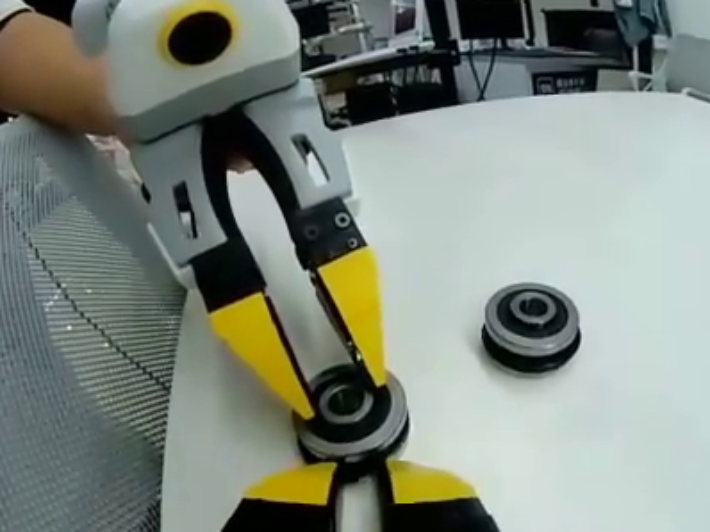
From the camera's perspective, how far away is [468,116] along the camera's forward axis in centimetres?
53.3

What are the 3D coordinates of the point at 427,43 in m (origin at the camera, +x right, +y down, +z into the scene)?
(0.134, -0.412, 0.605)

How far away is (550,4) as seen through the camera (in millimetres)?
2680

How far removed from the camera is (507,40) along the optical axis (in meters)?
2.144

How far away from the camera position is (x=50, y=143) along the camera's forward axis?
0.634 ft

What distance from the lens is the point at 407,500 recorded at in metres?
0.082

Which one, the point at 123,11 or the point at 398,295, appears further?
the point at 398,295

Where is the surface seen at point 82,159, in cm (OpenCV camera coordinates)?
(-20.7, -8.5, 22.7)

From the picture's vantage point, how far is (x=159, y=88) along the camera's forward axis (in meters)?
0.099

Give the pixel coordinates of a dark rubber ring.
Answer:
(528, 363)

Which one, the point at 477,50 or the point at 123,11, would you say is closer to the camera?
the point at 123,11

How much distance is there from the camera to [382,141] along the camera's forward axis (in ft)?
1.587

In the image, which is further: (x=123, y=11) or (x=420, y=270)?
(x=420, y=270)

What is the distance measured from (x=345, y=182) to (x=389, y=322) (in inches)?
3.13

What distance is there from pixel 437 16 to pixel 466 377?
0.768 meters

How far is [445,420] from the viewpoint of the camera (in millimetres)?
132

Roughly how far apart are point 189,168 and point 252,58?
0.046 meters

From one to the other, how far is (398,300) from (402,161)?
23.8cm
